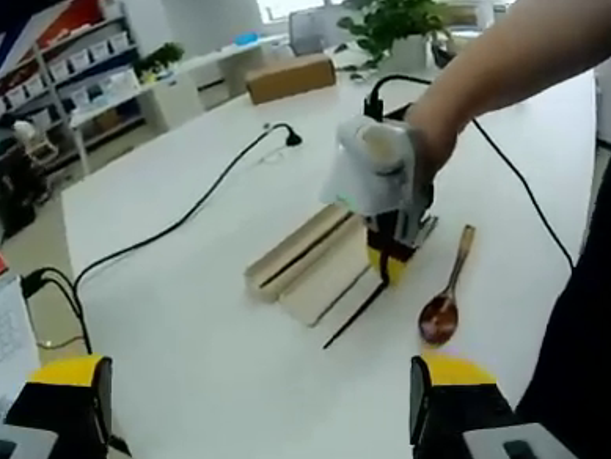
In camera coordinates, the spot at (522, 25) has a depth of 18.9 centimetres.
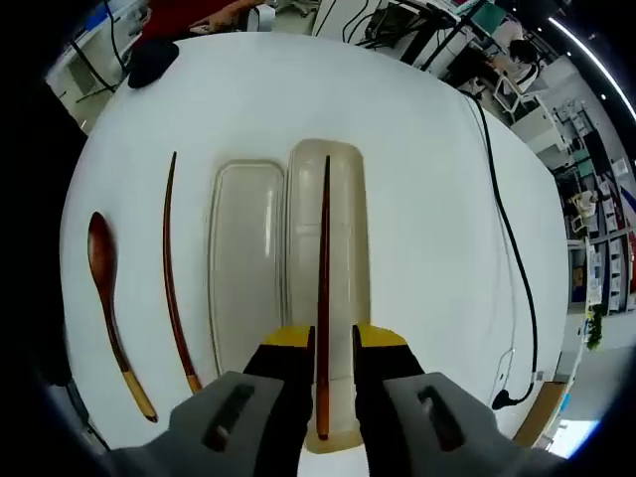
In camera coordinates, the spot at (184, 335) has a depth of 11.1 centimetres.
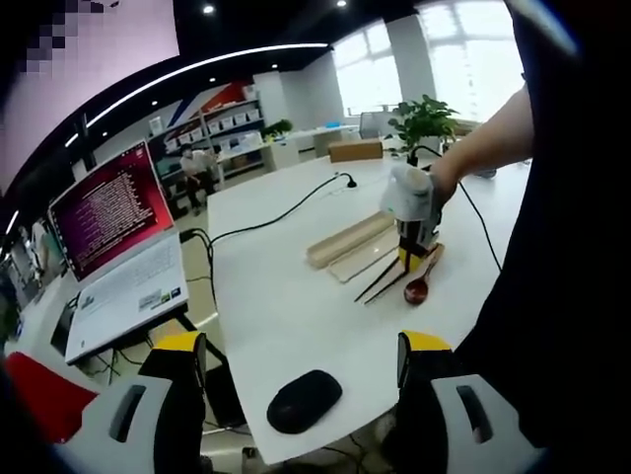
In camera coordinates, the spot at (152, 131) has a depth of 371.8 centimetres.
